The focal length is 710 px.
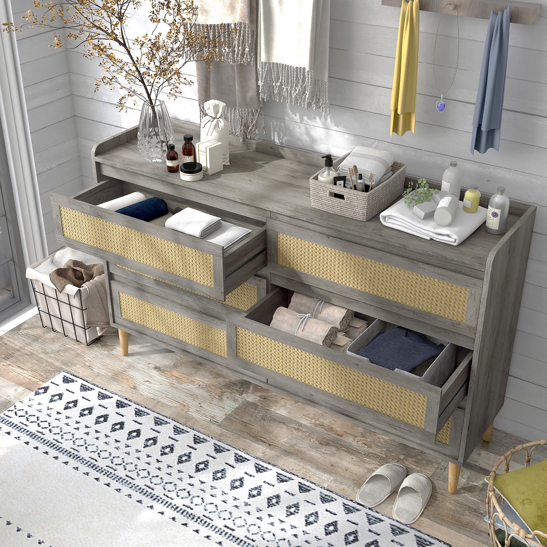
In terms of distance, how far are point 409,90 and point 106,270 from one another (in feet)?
4.22

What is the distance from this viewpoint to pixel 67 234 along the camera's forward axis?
2.52m

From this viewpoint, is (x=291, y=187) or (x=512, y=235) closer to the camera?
(x=512, y=235)

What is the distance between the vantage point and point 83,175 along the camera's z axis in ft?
10.8

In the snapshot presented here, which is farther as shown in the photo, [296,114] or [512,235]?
[296,114]

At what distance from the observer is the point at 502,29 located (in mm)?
1936

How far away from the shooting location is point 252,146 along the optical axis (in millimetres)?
2639

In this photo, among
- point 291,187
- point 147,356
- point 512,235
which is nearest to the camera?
point 512,235

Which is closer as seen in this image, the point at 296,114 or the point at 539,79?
the point at 539,79

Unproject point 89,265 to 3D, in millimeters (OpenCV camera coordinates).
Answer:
(-789, -34, 3051)

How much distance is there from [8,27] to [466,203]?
5.96ft

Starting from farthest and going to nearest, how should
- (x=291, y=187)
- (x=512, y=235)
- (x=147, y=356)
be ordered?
(x=147, y=356)
(x=291, y=187)
(x=512, y=235)

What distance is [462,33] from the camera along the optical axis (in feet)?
6.87

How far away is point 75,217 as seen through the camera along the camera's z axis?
2457mm

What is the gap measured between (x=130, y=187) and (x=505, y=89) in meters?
1.40

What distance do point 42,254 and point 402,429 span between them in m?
1.93

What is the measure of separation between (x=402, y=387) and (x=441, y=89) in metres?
0.92

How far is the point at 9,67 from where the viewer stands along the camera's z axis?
2.82m

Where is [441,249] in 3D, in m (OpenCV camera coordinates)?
(0.48, -0.07, 2.03)

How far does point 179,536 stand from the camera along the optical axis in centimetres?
219

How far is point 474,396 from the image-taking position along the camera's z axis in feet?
7.11

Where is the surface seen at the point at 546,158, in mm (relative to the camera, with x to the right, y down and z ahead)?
(810, -340, 2111)

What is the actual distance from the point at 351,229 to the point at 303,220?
0.54ft
